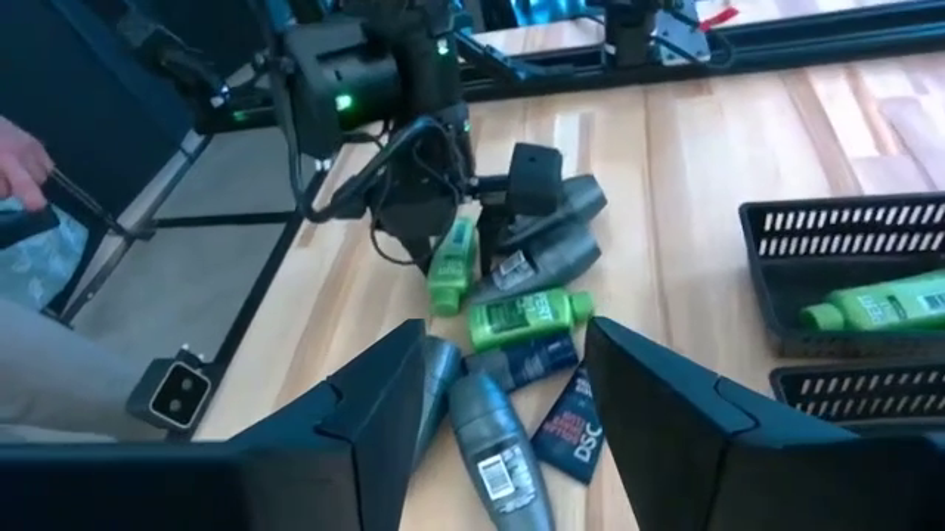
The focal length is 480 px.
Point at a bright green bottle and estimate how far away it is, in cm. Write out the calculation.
Location: (523, 317)
Opposite edges: (470, 330), (593, 303)
Size in the image = √((593 - 470)² + (330 - 303)²) = 126 px
Actual size ≈ 9.5 cm
Distance from the camera = focal length · actual size / size in the image = 480 · 9.5 / 126 = 36.2 cm
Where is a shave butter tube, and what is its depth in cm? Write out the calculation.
Location: (517, 363)
Opposite edges: (517, 344), (527, 384)
Size in the image = √((527 - 517)² + (384 - 344)²) = 41 px
Actual size ≈ 2.9 cm
Distance from the camera = focal length · actual size / size in the image = 480 · 2.9 / 41 = 34.0 cm
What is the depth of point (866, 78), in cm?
48.0
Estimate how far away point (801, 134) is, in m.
0.45
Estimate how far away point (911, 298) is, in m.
0.30
